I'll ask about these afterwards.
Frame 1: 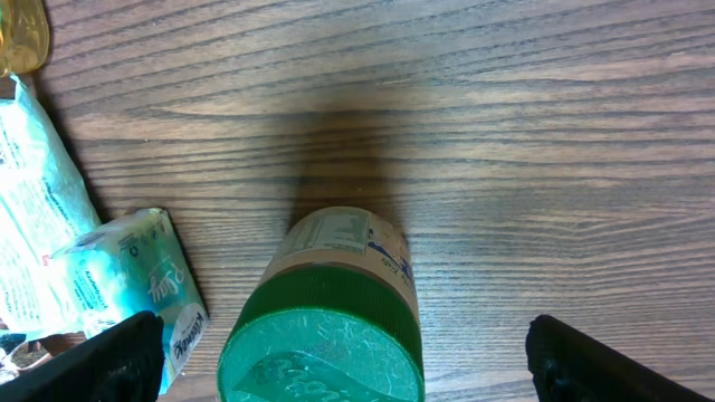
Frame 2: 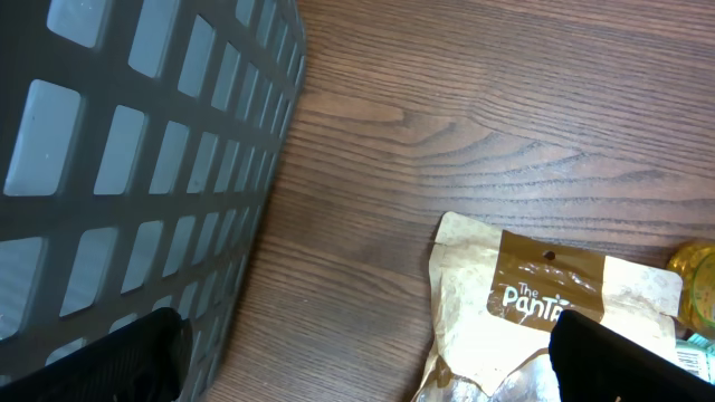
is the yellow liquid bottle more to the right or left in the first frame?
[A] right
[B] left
[B]

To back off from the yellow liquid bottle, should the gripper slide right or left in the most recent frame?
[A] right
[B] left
[B]

